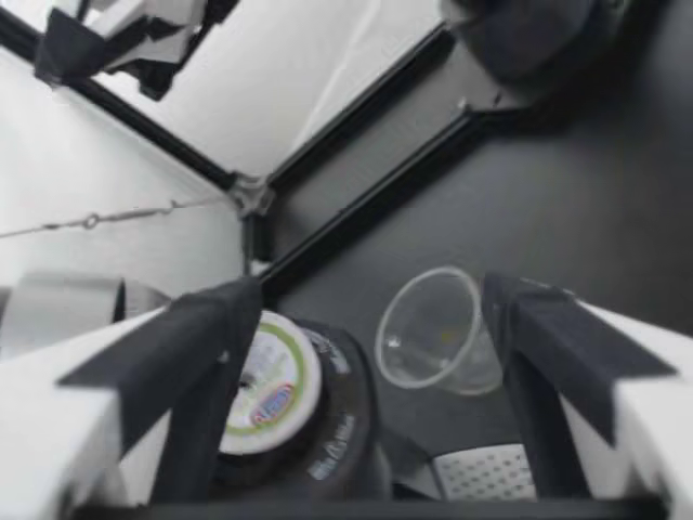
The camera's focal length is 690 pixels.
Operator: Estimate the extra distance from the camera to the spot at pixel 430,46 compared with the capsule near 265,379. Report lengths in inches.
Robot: 19.9 inches
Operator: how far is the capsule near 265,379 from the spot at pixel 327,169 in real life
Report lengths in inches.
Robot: 22.6 inches
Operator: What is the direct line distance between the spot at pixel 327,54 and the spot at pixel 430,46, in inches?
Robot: 5.5 inches
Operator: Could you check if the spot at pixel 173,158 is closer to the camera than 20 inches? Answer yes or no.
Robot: No
